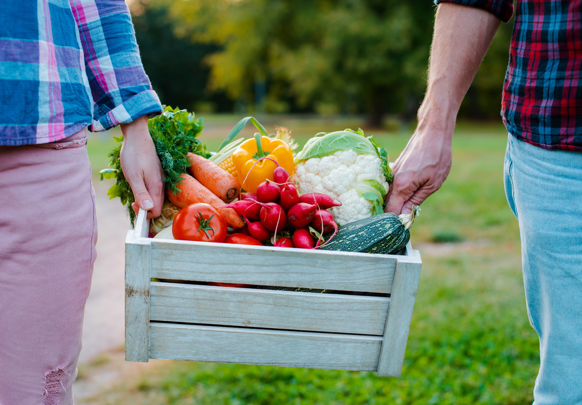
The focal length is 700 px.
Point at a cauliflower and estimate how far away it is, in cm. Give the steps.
Location: (344, 173)
Edges: (305, 146), (383, 199)
Span in the image = √((383 − 305)² + (199 − 146)²) = 94 px
Real span ≈ 14.5 cm
Depth = focal length × real span ÷ span in the image = 700 × 14.5 ÷ 94 = 108.0 cm
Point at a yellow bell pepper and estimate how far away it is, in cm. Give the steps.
Location: (263, 166)
Edges: (236, 173), (288, 146)
Span in the image = √((288 − 236)² + (173 − 146)²) = 59 px
Real span ≈ 9.2 cm
Depth = focal length × real span ÷ span in the image = 700 × 9.2 ÷ 59 = 109.2 cm
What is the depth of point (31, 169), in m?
0.79
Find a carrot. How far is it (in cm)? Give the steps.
Location: (202, 196)
Edges: (167, 189), (244, 222)
Span in the image = √((244 − 167)² + (222 − 189)²) = 84 px
Real span ≈ 12.3 cm
Depth = focal length × real span ÷ span in the image = 700 × 12.3 ÷ 84 = 102.5 cm
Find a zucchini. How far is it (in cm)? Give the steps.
Location: (375, 233)
Edges: (319, 247), (411, 225)
Span in the image = √((411 − 319)² + (247 − 225)²) = 95 px
Real span ≈ 12.8 cm
Depth = focal length × real span ÷ span in the image = 700 × 12.8 ÷ 95 = 94.3 cm
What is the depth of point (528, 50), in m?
0.84
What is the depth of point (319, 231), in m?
0.97
